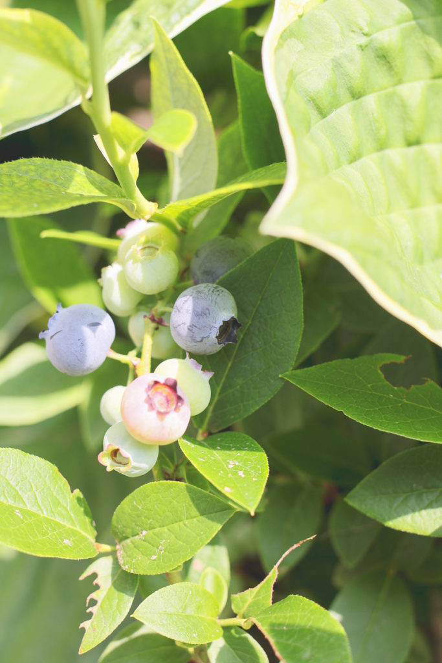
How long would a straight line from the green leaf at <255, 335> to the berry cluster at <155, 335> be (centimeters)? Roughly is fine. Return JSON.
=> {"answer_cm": 2}
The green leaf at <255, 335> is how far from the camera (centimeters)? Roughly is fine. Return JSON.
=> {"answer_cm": 15}
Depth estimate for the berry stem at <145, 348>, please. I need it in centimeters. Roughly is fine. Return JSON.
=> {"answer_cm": 15}
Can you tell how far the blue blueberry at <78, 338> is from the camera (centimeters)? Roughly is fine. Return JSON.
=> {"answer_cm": 15}
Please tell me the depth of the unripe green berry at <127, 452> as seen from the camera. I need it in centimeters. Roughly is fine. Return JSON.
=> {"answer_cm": 14}
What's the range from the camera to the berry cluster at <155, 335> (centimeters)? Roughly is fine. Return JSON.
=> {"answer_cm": 16}
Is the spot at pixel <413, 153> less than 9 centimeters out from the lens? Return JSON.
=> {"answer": false}
